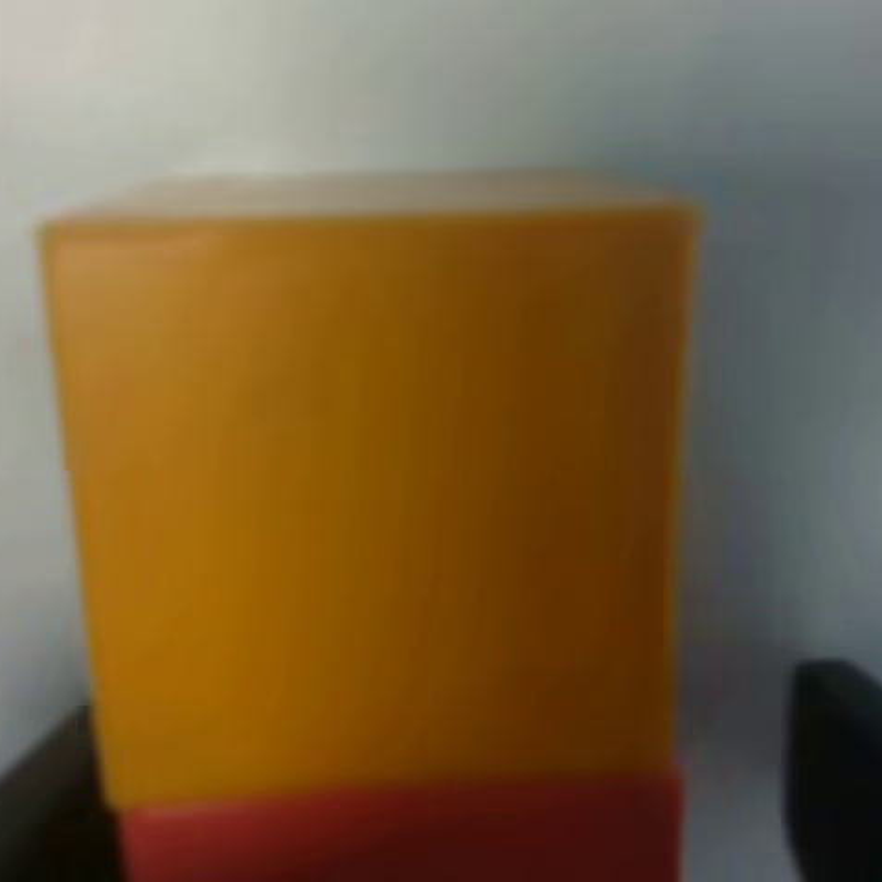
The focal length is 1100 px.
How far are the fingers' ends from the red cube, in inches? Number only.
1.5
